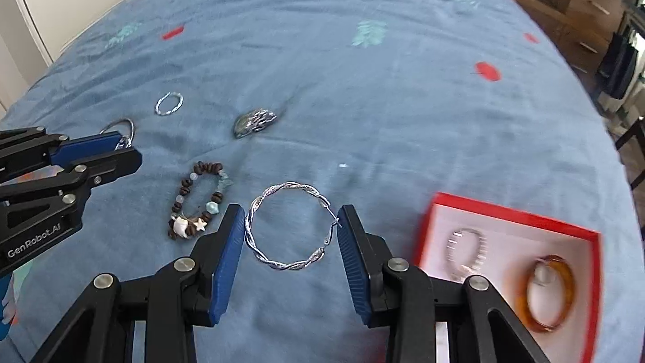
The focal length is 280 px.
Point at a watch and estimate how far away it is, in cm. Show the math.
Pixel: (255, 122)
Edge pixels: (232, 129), (275, 114)
Size in the image = √((275 - 232)² + (129 - 114)²) = 46 px
Physical size ≈ 5.0 cm
Distance = focal length · physical size / size in the image = 280 · 5.0 / 46 = 30.4 cm
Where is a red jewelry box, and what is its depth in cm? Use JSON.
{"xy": [510, 217], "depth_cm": 17.2}
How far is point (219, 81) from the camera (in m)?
0.35
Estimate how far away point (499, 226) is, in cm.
18.4
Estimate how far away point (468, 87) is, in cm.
31.6
